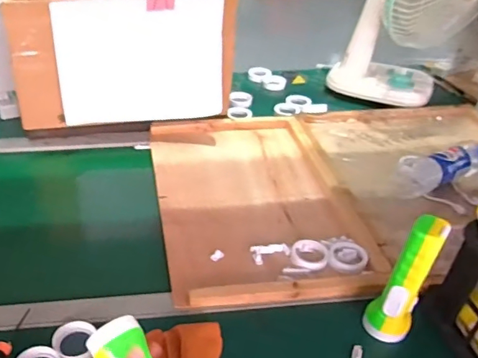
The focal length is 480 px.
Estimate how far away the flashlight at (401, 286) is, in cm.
55.8
